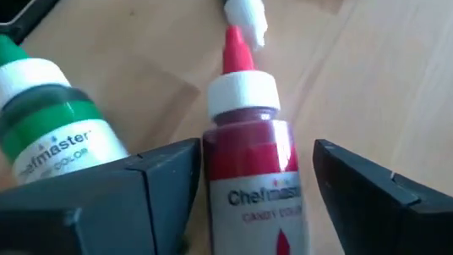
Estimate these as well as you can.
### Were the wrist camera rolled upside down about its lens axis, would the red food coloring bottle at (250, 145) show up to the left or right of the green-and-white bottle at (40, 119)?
Left.

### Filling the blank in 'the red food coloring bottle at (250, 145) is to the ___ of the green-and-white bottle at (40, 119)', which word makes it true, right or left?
Right.

